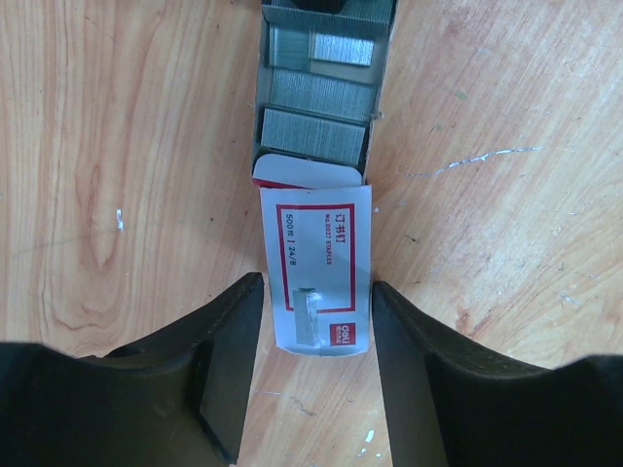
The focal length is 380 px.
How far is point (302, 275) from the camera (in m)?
0.14
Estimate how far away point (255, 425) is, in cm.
19.3
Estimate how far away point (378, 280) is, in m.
0.14
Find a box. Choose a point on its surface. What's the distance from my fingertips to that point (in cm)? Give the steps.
Where the fingertips would meet: at (315, 284), depth: about 14.9 cm
Box: at (321, 70), depth: about 11.7 cm
Forward = object depth - fingertip depth = 11.7 - 14.9 = -3.2 cm
Right of the fingertips: about 0.2 cm
Down from the fingertips: about -7.0 cm
Total distance = sqrt(forward^2 + right^2 + down^2) = sqrt((-3.2)^2 + 0.2^2 + (-7.0)^2) = 7.7 cm
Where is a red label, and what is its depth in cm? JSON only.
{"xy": [343, 333], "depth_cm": 14.6}
